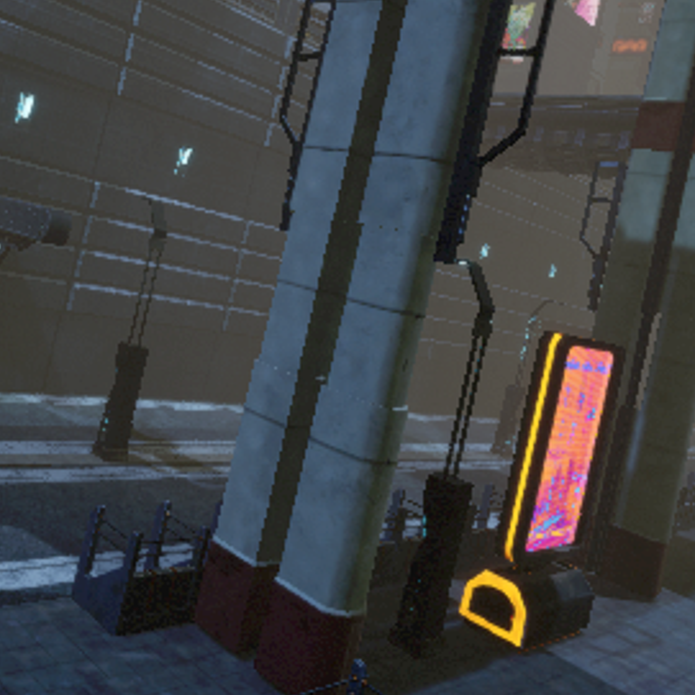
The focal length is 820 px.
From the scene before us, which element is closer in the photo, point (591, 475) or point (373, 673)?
point (373, 673)

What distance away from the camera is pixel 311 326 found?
35.4ft

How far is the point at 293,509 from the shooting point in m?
10.6

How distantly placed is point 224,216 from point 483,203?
50.5 feet

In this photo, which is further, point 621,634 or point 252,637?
point 621,634

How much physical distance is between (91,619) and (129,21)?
1548 cm

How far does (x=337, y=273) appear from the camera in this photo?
10938mm

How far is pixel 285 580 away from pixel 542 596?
18.3 feet

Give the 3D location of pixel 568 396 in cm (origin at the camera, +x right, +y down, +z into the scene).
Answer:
(1084, 205, 4746)

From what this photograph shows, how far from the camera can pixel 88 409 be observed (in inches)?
835

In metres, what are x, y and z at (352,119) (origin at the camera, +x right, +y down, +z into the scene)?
(0.05, -2.93, 10.44)

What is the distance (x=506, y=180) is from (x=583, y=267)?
10.1 meters

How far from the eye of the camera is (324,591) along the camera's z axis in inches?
406

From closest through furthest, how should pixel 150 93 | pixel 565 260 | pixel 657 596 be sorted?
pixel 657 596 → pixel 150 93 → pixel 565 260

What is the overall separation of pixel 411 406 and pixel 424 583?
23073 millimetres

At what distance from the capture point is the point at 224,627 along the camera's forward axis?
11.1 metres

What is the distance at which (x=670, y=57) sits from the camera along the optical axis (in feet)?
62.6

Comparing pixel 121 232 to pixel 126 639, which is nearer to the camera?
pixel 126 639

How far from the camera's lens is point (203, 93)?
2289 centimetres

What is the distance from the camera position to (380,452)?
33.5 ft

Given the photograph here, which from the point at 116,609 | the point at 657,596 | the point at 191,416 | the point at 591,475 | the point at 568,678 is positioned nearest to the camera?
the point at 116,609

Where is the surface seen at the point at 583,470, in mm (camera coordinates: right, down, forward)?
(3887, 1971, 16261)

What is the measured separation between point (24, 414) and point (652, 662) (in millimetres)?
13136
